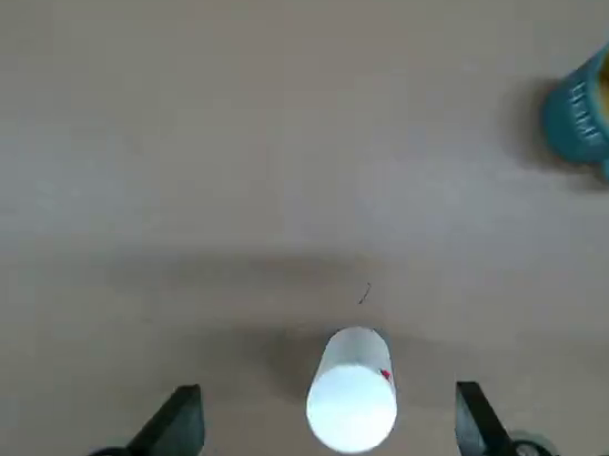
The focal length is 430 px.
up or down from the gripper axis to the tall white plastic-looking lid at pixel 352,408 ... down
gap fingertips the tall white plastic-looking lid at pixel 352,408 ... 13.2 cm
